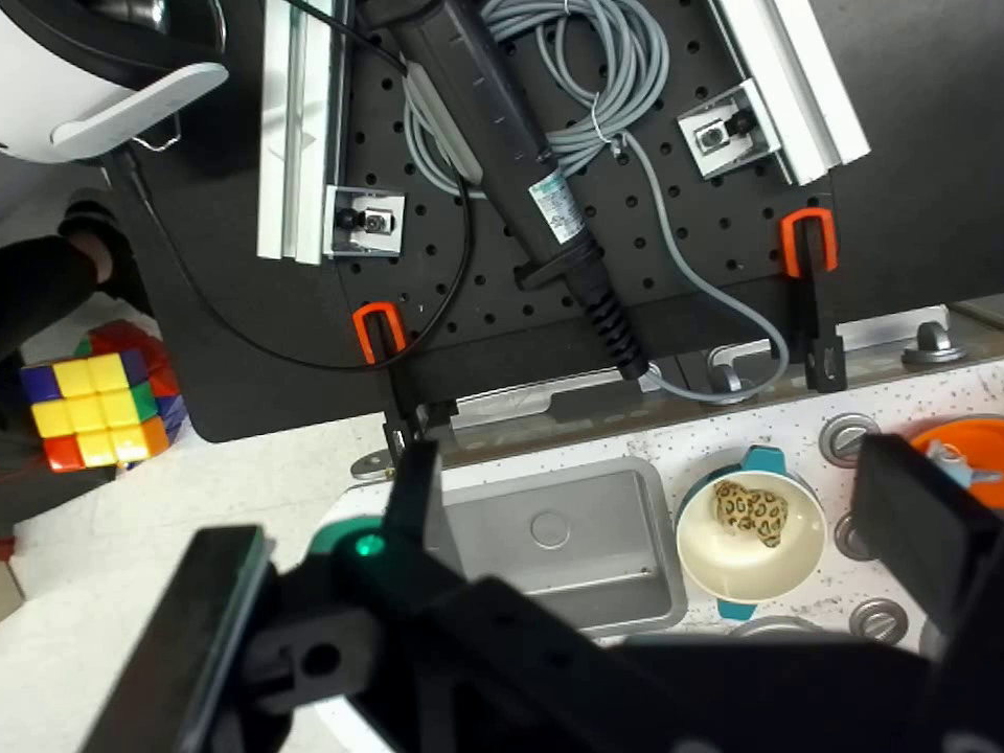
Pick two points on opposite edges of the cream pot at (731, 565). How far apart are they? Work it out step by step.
Real size ≈ 12.5 cm
Edges: (687, 573), (812, 491)
Size in pixels = √((812 - 687)² + (573 - 491)²) = 149 px
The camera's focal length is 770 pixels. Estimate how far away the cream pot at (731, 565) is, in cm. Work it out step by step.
Distance = focal length × real size / size in pixels = 770 × 12.5 / 149 = 64.6 cm
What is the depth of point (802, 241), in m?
0.482
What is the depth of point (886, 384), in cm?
67.8
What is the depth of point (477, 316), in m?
0.524
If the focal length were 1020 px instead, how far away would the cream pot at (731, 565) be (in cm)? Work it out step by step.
Distance = focal length × real size / size in pixels = 1020 × 12.5 / 149 = 85.6 cm
